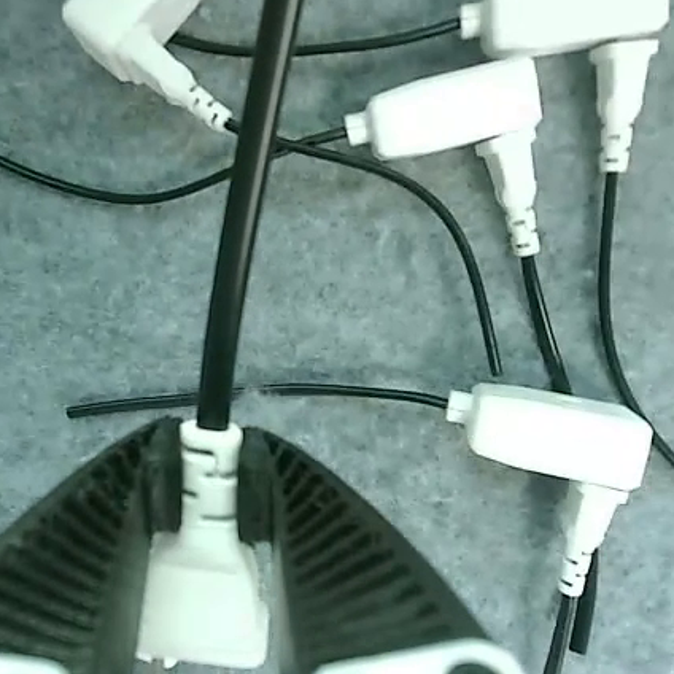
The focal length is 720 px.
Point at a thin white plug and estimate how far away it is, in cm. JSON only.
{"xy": [622, 62], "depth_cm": 21.0}
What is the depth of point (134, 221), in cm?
24.8
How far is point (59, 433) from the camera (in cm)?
25.5
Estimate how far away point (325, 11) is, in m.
0.239
